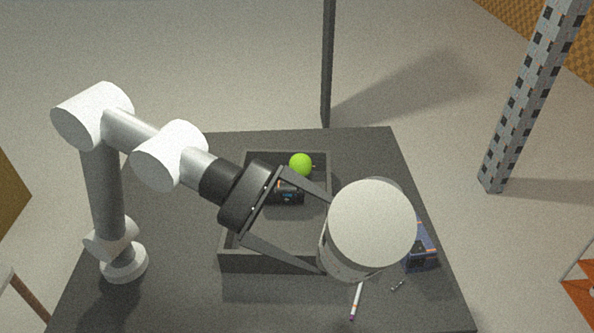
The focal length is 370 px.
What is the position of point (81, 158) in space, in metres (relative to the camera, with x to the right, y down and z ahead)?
(-0.348, -0.013, 0.615)

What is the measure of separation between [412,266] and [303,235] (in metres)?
0.277

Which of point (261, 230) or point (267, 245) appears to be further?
point (261, 230)

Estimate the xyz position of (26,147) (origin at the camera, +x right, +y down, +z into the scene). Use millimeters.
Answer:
(-1723, -122, 2438)

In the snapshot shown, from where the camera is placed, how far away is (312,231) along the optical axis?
0.972 metres

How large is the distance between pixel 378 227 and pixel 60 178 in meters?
2.343

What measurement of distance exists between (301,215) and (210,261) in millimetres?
263

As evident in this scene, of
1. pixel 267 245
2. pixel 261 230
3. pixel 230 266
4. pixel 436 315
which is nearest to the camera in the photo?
pixel 267 245

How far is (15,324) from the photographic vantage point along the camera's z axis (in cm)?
154.1

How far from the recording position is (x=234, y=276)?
2.879 ft

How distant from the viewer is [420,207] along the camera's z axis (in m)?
1.035

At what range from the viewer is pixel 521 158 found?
7.527ft

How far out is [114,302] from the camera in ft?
2.738

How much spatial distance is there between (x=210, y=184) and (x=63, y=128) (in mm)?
237

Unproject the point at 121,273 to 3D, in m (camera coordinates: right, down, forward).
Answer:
(-0.392, 0.238, 0.850)

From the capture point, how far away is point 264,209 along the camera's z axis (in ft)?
3.396

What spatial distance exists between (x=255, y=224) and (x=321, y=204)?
19.2 centimetres

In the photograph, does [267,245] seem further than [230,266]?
No

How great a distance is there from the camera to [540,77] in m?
1.594

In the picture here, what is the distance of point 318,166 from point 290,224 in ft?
0.761

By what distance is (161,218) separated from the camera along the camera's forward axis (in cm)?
102.0

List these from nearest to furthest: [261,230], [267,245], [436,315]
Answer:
[267,245] → [436,315] → [261,230]
